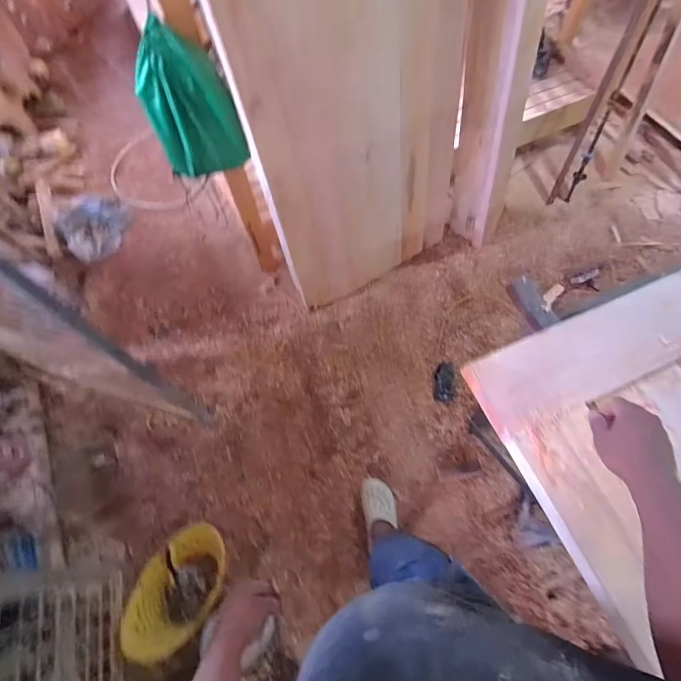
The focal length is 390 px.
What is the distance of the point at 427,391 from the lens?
1.58 meters

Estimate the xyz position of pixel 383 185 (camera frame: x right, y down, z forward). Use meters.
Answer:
(0.167, -0.570, 1.459)

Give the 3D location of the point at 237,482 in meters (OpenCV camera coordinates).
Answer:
(-0.372, 0.526, 1.459)

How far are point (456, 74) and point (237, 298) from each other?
1204 mm

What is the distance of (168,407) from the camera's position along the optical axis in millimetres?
1565

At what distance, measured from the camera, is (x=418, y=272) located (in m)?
1.82

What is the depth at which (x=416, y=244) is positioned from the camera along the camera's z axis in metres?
1.80

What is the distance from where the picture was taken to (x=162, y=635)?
3.887 ft

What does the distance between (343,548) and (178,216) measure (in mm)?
1701

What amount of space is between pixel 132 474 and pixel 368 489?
2.793 feet

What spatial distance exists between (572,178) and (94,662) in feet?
8.60

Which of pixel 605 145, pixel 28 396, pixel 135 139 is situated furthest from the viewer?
pixel 135 139

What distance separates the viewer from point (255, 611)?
576mm

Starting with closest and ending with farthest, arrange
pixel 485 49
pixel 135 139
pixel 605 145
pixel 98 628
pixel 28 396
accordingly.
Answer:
pixel 98 628 < pixel 485 49 < pixel 28 396 < pixel 605 145 < pixel 135 139

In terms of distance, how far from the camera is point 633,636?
1.655ft

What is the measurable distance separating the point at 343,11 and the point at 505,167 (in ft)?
2.78

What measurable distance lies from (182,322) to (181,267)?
1.007 ft

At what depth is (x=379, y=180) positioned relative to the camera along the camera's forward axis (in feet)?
4.70

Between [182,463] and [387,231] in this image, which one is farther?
[387,231]

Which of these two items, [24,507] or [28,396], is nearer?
[24,507]

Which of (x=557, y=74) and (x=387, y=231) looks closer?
(x=387, y=231)

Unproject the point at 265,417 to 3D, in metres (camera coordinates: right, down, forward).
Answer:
(-0.290, 0.306, 1.568)

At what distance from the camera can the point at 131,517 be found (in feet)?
4.59
